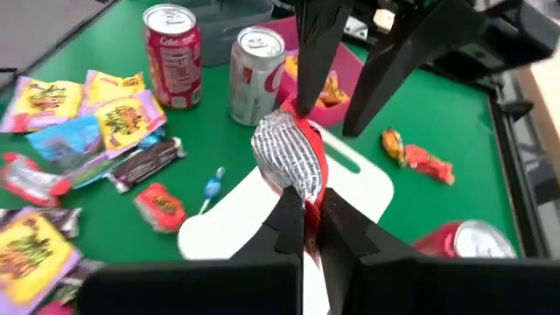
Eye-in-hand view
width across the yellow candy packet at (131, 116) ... 7.8 centimeters
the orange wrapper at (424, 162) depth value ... 42.3 centimeters
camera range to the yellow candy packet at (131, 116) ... 36.4 centimeters
